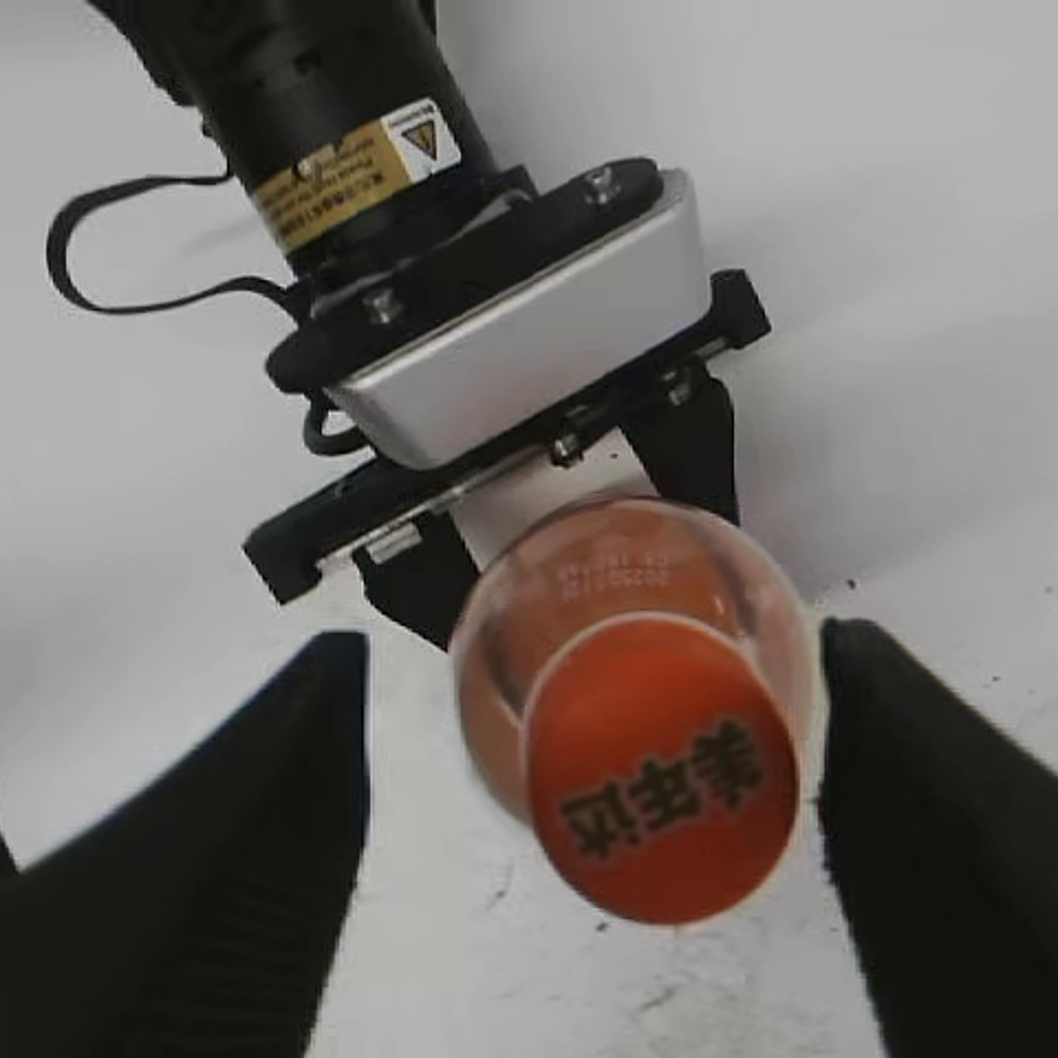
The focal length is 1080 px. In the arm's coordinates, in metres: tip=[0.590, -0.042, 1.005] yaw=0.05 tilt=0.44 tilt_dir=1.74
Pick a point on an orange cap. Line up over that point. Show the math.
Orange cap: at (660, 748)
Spot straight below the gripper: (598, 714)
Offset right in the picture: about 0.007 m
Offset up in the picture: about -0.002 m
Picture right, in the arm's axes = (cos(yaw), sin(yaw)) = (cos(0.05), sin(0.05)) = (0.999, 0.050)
Picture up, in the arm's axes = (-sin(yaw), cos(yaw)) = (-0.050, 0.999)
Move = offset right * picture right + offset up * picture up = 0.007 * (0.999, 0.050) + (-0.002) * (-0.050, 0.999) = (0.007, -0.002) m
Target = tip + move = (0.590, -0.042) + (0.007, -0.002) = (0.597, -0.044) m
Length of the move = sqrt(0.007^2 + (-0.002)^2) = 0.007 m
Lined up before the move (within 0.02 m)? 0.007 < 0.02, so yes
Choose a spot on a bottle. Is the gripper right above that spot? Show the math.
Bottle: at (635, 662)
Spot straight below the gripper: (598, 714)
Offset right in the picture: about 0.004 m
Offset up in the picture: about 0.007 m
Picture right, in the arm's axes = (cos(yaw), sin(yaw)) = (cos(0.05), sin(0.05)) = (0.999, 0.050)
Picture up, in the arm's axes = (-sin(yaw), cos(yaw)) = (-0.050, 0.999)
Move = offset right * picture right + offset up * picture up = 0.004 * (0.999, 0.050) + 0.007 * (-0.050, 0.999) = (0.004, 0.007) m
Target = tip + move = (0.590, -0.042) + (0.004, 0.007) = (0.594, -0.035) m
Length of the move = sqrt(0.004^2 + 0.007^2) = 0.008 m
Lined up (within 0.02 m)? 0.008 < 0.02, so yes
